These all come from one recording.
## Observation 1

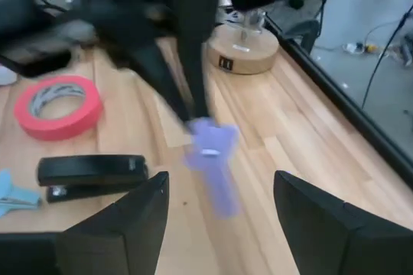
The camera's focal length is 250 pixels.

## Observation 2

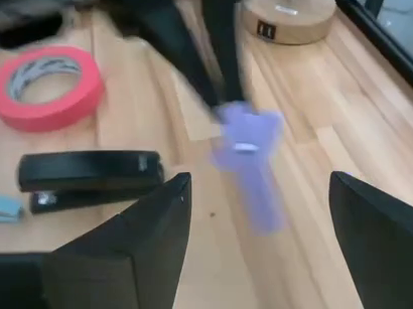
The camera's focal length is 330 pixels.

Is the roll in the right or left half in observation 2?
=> Left.
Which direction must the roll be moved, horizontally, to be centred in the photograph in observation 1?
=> Right.
